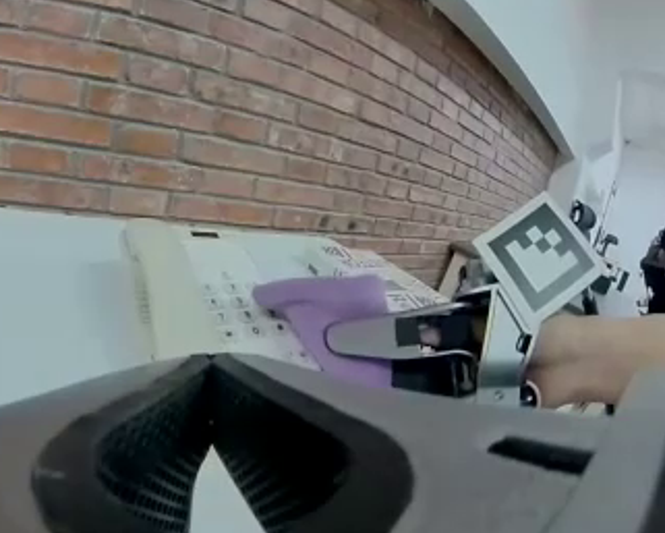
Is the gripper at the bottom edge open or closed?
Its jaws look closed, with their tips meeting.
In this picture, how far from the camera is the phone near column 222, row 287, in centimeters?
~31.0 cm.
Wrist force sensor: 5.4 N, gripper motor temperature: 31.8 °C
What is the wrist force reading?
5.4 N
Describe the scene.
A pale desk phone with a keypad sits on a white surface beside a brick wall. A hand-held gripper with a square marker on it holds something soft and purple over the phone. Dark gripper jaws fill the bottom of the view, and a bare arm is at the right.
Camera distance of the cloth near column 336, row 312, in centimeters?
~26.8 cm.
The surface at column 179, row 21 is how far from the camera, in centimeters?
~38.4 cm.
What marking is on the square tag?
It has a blocky grey-and-white pattern inside a grey border.
